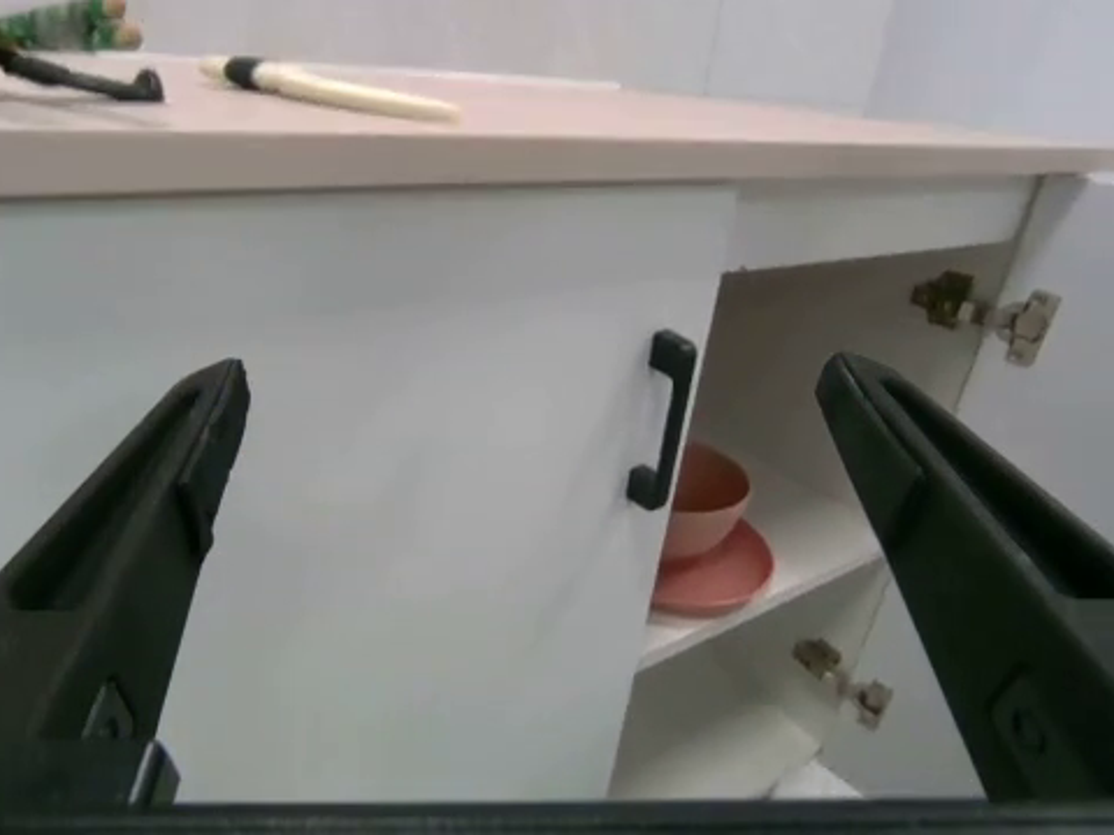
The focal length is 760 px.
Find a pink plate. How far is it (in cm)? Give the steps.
Location: (706, 583)
Edge pixels: (700, 557), (729, 608)
Size in the image = sqrt((729 - 700)^2 + (608 - 557)^2) = 59 px
Actual size ≈ 5.1 cm
Distance from the camera = focal length * actual size / size in the image = 760 * 5.1 / 59 = 65.7 cm
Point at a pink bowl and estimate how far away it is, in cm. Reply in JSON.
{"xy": [706, 532], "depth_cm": 62.4}
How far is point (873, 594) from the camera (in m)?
0.774
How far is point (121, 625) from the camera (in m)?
0.082
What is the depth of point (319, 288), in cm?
27.5
